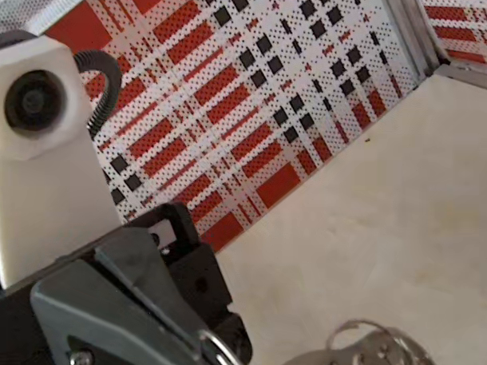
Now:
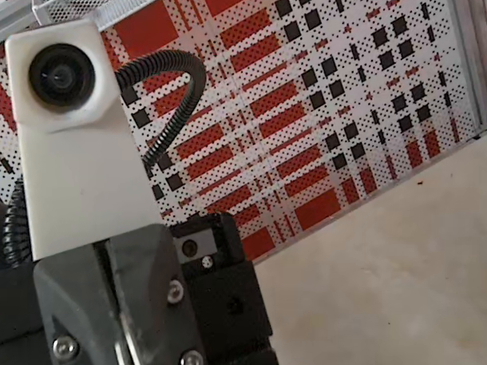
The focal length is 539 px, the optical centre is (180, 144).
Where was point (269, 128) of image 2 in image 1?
[217, 114]
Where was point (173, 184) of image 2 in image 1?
[132, 184]
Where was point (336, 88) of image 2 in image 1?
[275, 64]
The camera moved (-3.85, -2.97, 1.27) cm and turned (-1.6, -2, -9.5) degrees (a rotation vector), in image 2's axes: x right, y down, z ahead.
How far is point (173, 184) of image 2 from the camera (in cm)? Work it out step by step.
Same point in image 1: (132, 184)
Lens distortion: small
Without the rotation = (132, 184) rotated by (1.6, 2, 9.5) degrees = (146, 162)
Parallax in x = 146 - 173 = -27 px
Pixels from centre = 146 - 180 = -34 px
Depth = (focal length · move right - pixels from centre · move ahead) / parallax = (539 · (-3.85) - (-34) · 1.27) / (-27) = (-2075.15 - (-43.18)) / (-27) = -2031.97 / (-27) = 75.3 cm
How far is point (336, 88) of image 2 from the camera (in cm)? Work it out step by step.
Same point in image 1: (275, 64)
Lens distortion: small, but non-square pixels can throw off triangulation
Depth ≈ 75.4 cm
